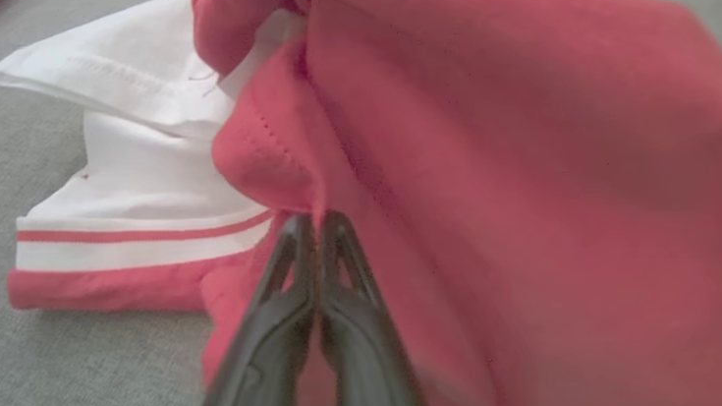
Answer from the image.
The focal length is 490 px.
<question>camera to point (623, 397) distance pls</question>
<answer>9.8 cm</answer>
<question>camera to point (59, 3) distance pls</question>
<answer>31.6 cm</answer>
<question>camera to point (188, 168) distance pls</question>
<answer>16.4 cm</answer>
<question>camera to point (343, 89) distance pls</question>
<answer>9.9 cm</answer>
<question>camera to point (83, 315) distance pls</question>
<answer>15.5 cm</answer>
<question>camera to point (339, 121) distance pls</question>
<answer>10.4 cm</answer>
